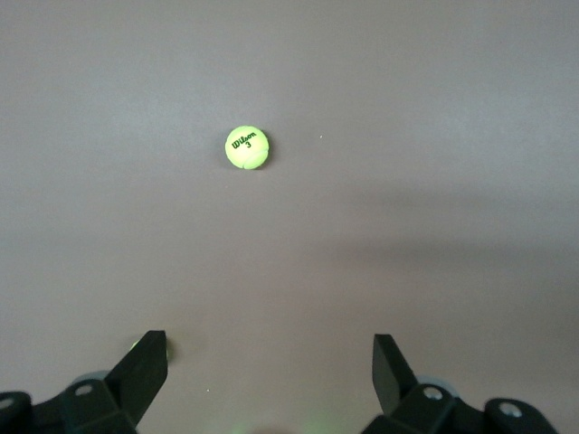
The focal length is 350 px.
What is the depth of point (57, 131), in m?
0.598
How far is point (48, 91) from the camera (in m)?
0.586
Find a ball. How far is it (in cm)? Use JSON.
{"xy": [246, 144], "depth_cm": 54.1}
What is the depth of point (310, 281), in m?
0.641
